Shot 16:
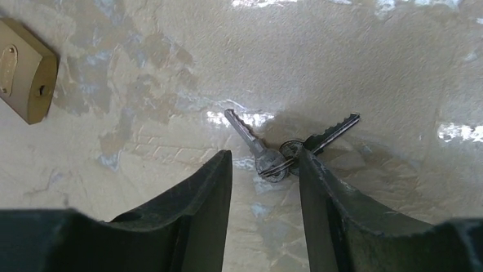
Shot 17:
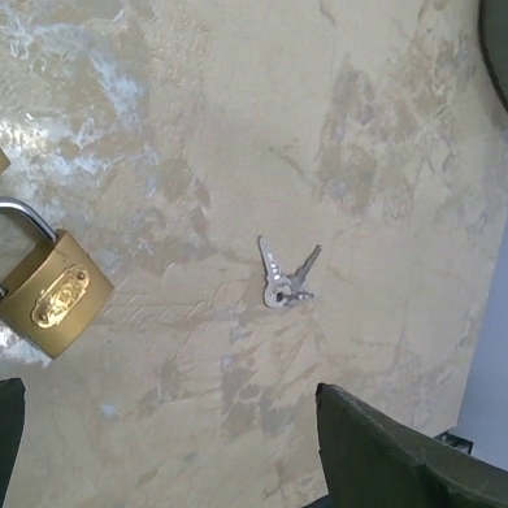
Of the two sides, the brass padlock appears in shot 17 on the left.
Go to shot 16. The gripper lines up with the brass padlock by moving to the left.
